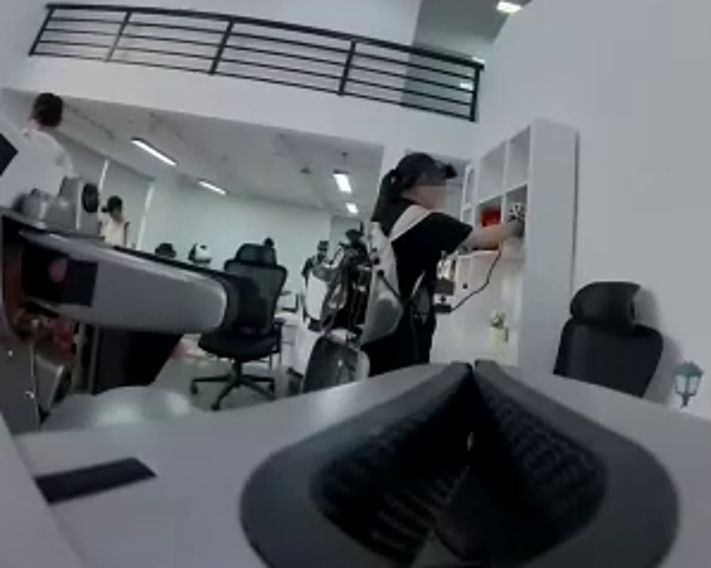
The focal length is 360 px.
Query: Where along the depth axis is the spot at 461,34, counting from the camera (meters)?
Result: 3.952
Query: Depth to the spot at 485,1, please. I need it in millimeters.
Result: 3937
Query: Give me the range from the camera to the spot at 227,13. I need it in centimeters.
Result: 386.7
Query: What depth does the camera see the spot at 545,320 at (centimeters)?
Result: 142.0
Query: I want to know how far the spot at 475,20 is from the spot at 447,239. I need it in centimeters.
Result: 444.0
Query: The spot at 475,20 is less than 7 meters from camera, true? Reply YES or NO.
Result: YES.
